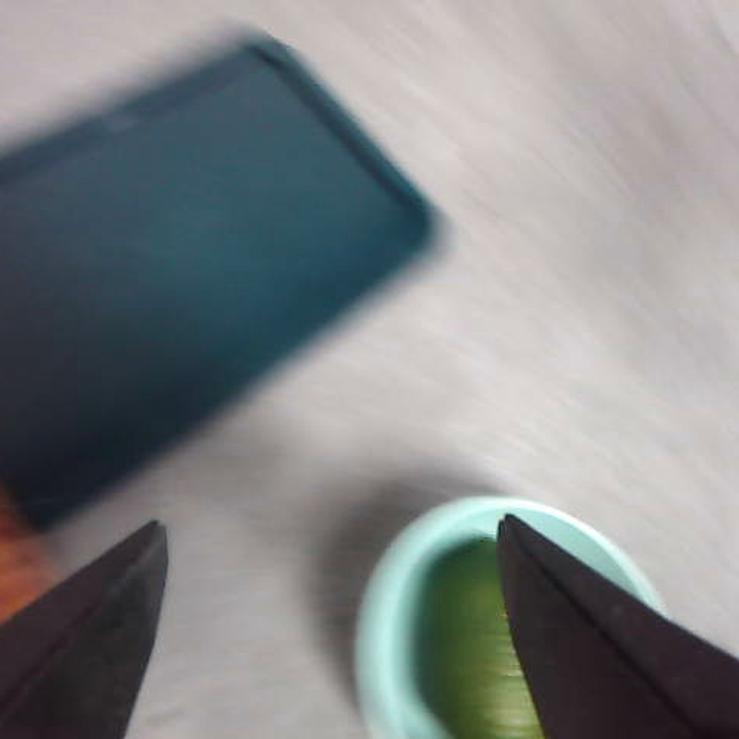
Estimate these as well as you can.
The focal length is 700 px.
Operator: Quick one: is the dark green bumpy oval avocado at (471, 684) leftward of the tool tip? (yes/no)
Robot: no
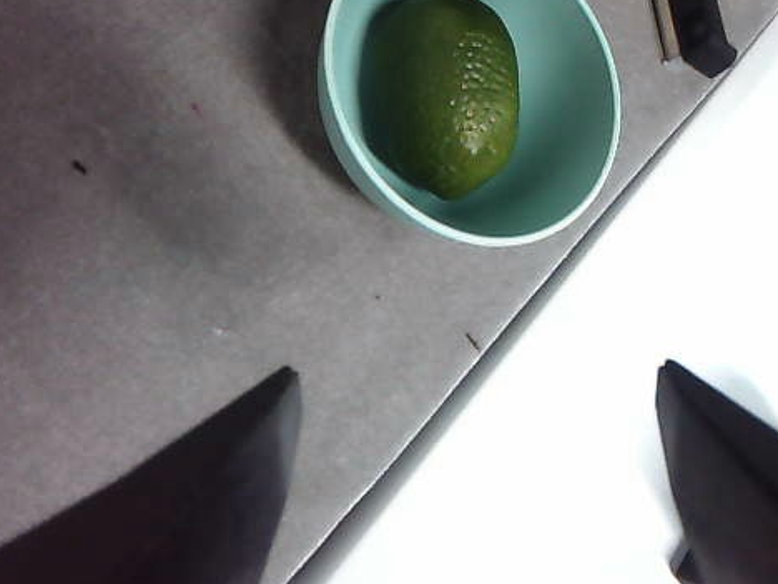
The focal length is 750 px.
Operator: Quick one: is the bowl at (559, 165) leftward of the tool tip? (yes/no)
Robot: no
